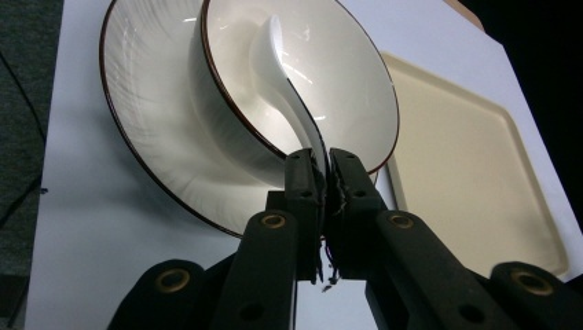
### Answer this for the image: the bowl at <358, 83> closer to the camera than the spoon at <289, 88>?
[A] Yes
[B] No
B

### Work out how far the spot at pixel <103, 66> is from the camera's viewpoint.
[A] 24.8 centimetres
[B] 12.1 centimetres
B

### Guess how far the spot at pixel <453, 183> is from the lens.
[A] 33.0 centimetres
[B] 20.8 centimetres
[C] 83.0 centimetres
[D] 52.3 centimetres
A

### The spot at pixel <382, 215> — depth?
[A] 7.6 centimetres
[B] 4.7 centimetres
A

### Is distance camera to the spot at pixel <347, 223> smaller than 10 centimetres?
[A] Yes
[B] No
A

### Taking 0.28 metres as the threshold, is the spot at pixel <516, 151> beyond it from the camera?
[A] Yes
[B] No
A

